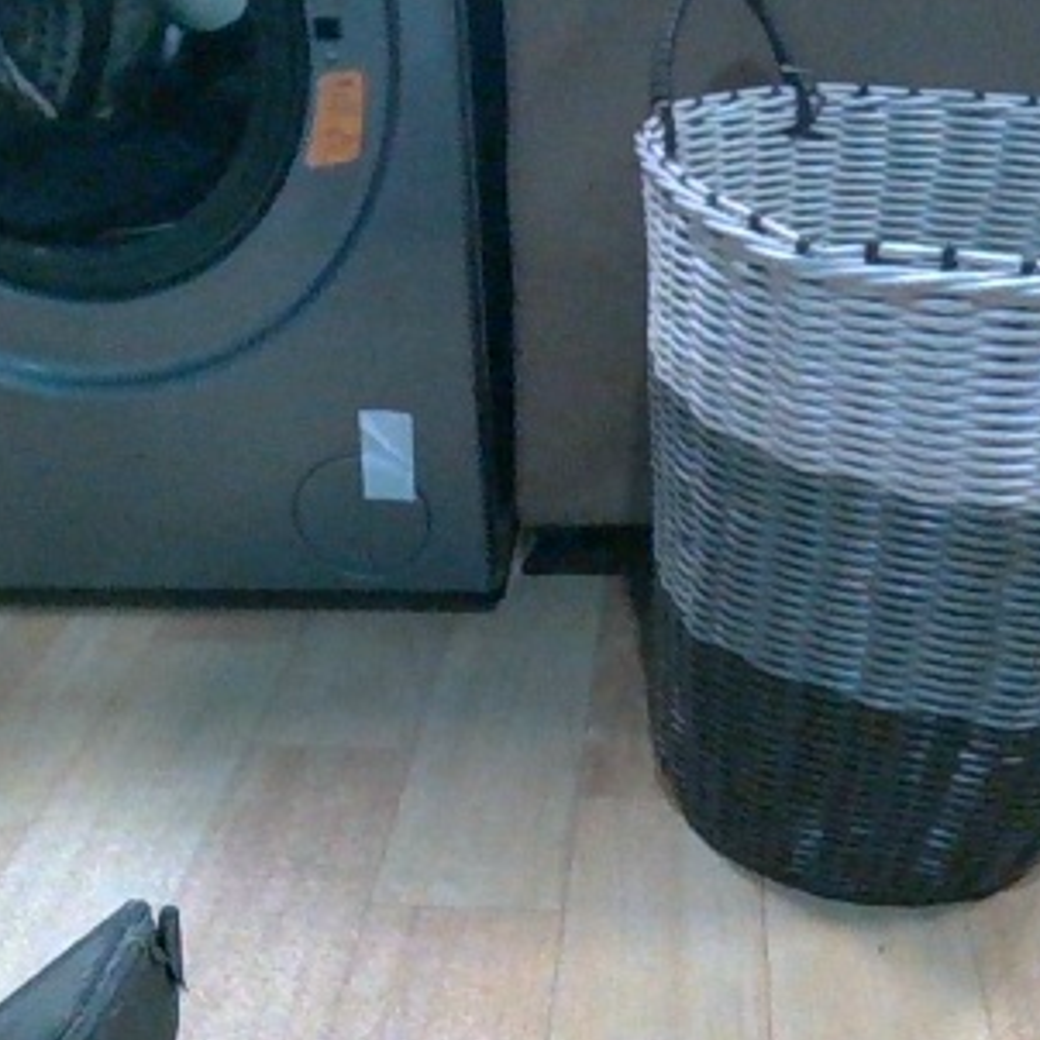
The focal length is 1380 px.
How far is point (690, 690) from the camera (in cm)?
87.2
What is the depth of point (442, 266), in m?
1.003
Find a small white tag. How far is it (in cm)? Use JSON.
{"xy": [390, 432], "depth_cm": 108.1}
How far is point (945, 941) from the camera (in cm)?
84.1
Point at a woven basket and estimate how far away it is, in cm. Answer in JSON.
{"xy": [1000, 359], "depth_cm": 66.3}
